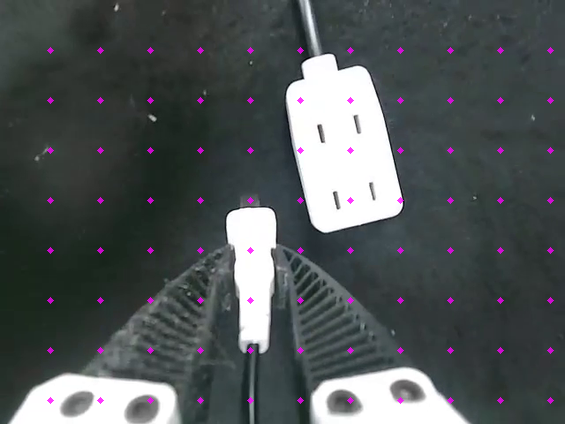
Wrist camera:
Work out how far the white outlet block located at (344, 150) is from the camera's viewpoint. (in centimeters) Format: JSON {"result_cm": 13.0}
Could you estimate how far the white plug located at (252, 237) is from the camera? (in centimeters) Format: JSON {"result_cm": 12.2}
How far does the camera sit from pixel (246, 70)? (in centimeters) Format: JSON {"result_cm": 14.5}
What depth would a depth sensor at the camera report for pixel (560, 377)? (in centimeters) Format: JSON {"result_cm": 15.7}
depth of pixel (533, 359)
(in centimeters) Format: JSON {"result_cm": 15.6}
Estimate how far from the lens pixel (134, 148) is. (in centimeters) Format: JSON {"result_cm": 14.6}
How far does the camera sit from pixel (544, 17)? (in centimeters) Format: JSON {"result_cm": 14.6}
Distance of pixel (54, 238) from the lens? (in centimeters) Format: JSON {"result_cm": 14.8}
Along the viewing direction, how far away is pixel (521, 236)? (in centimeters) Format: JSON {"result_cm": 15.2}
